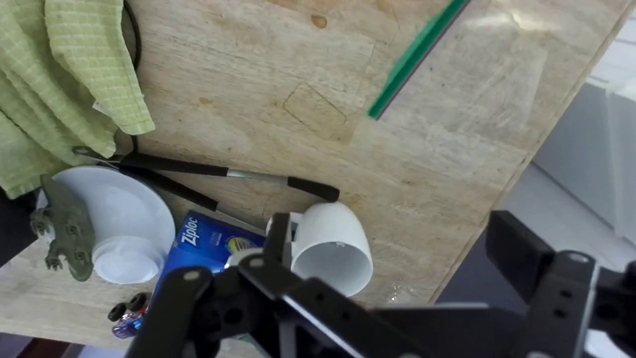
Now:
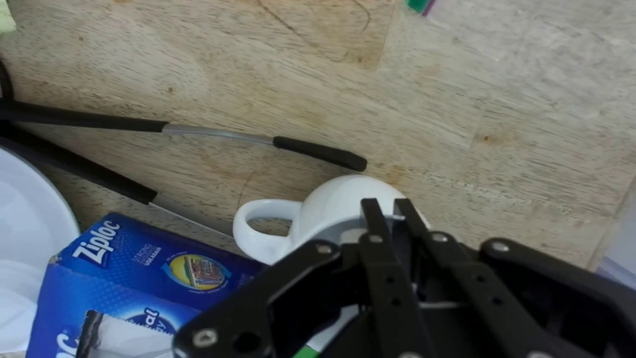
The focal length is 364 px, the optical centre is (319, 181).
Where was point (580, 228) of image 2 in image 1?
[459, 231]
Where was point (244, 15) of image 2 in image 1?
[275, 113]
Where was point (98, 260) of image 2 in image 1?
[194, 244]
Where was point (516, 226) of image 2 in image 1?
[422, 228]
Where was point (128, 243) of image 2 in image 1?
[205, 232]
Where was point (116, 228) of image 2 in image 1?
[196, 222]
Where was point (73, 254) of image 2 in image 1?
[181, 240]
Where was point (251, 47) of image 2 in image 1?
[277, 130]
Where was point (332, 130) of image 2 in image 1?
[321, 174]
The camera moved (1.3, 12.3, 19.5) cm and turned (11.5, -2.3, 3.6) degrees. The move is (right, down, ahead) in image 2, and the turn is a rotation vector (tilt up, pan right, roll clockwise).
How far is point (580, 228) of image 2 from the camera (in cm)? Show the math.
Match in image 1: (459, 231)
Lens distortion: small
Without the rotation = (459, 231) rotated by (-11.5, 2.3, -3.6) degrees = (489, 300)
Shift in x = 489 - 580 = -91 px
Pixels from centre = 489 - 319 = 170 px
Depth = (focal length * move right - pixels from centre * move ahead) / shift = (364 * 1.3 - 170 * 19.5) / (-91) = (473.2 - 3315) / (-91) = -2841.8 / (-91) = 31.2 cm
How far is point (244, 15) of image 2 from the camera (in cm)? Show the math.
Match in image 1: (275, 113)
Lens distortion: small
Without the rotation = (275, 113) rotated by (-11.5, 2.3, -3.6) degrees = (289, 189)
Shift in y = 189 - 15 = 174 px
Pixels from centre = 189 - 181 = 8 px
Depth = (focal length * move down - pixels from centre * move ahead) / shift = (364 * 12.3 - 8 * 19.5) / 174 = (4477.2 - 156) / 174 = 4321.2 / 174 = 24.8 cm
